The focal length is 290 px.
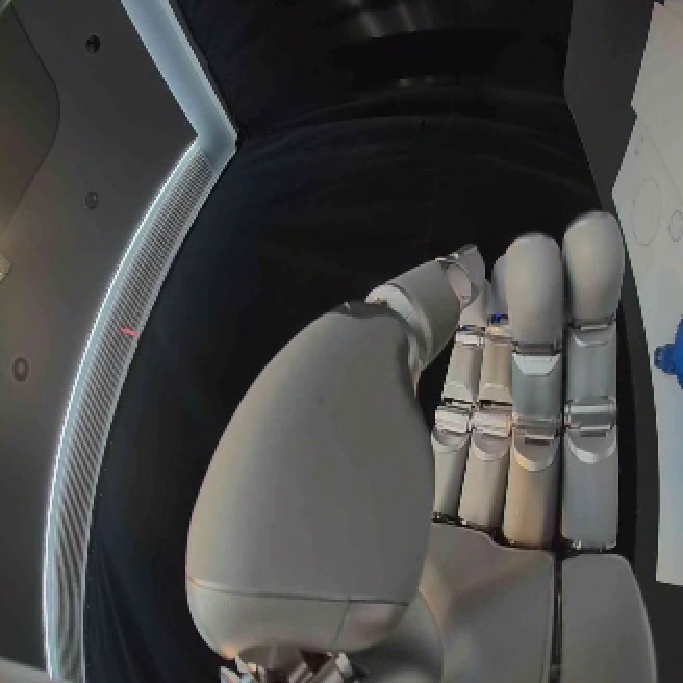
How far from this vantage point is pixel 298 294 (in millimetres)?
785

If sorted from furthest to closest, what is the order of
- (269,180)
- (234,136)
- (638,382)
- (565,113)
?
(234,136) > (269,180) > (565,113) > (638,382)

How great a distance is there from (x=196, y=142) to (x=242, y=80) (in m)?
0.399

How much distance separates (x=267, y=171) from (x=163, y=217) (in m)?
0.582

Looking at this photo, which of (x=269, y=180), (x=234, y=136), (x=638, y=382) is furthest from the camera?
(x=234, y=136)

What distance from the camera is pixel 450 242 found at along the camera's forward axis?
63.5cm

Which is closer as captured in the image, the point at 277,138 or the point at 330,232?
the point at 330,232

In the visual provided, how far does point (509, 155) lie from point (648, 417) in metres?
0.756

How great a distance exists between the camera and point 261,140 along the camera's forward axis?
1.500 meters

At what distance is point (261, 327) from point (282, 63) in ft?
4.125

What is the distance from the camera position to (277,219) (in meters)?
1.005

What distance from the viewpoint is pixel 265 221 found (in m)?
1.041

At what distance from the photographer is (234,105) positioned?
5.118 ft

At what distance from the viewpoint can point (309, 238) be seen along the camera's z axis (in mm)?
871

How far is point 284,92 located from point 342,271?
122.4cm

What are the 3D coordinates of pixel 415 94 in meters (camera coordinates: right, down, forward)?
(0.281, -0.877, 1.037)

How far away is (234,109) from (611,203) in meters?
2.013

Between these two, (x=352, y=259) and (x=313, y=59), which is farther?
(x=313, y=59)

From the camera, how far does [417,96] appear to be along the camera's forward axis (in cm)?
101.9

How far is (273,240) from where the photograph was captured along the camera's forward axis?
0.956 m

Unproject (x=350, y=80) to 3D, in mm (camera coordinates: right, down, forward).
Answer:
(-3, -1050, 1205)

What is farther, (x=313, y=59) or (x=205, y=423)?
(x=313, y=59)

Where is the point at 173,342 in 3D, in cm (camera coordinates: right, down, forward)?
(-64.7, -0.2, 100.3)
